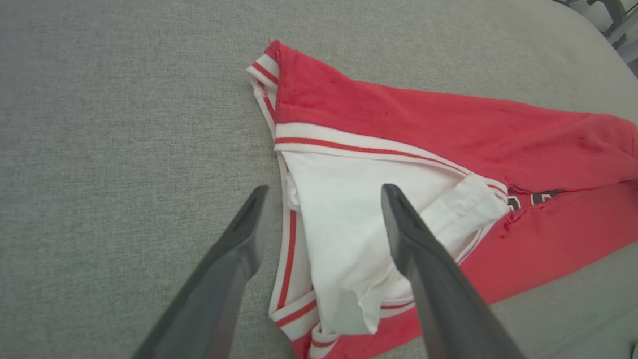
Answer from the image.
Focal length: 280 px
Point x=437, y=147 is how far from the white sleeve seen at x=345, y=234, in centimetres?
Around 10.3 centimetres.
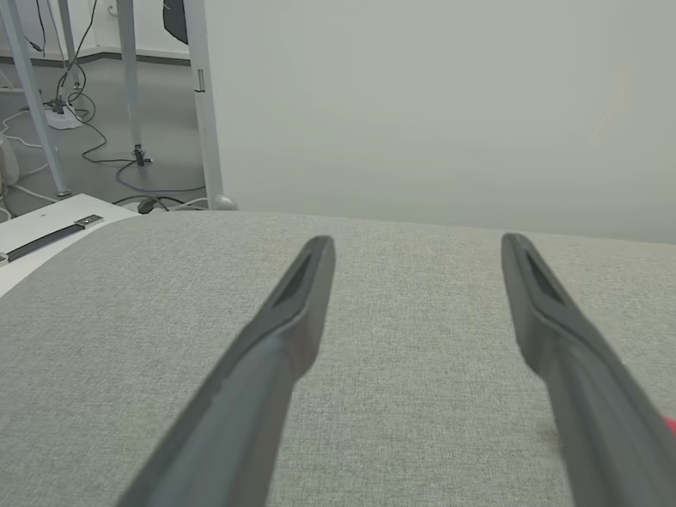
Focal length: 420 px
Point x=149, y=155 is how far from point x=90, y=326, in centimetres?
Around 131.0 centimetres.
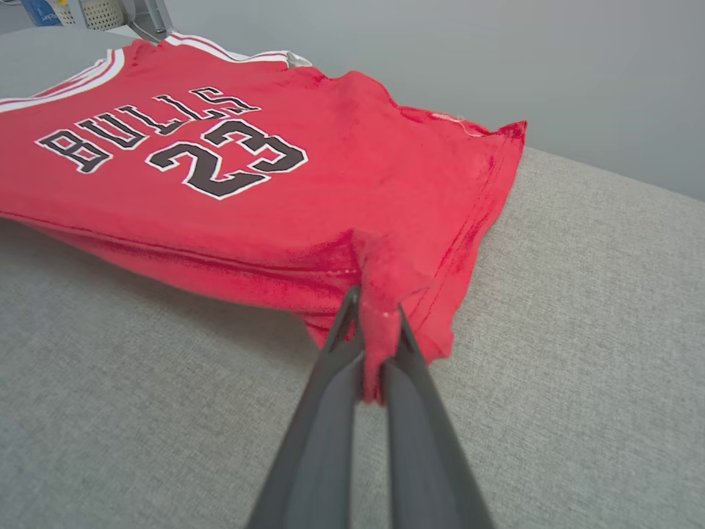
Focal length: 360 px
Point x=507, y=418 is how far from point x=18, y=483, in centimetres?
Around 21.0 centimetres.
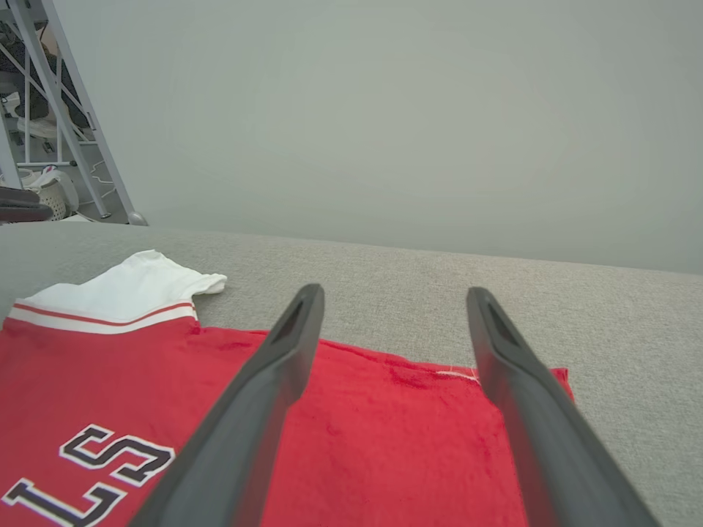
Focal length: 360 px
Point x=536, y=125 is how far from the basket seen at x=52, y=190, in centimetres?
Around 138.3 centimetres.
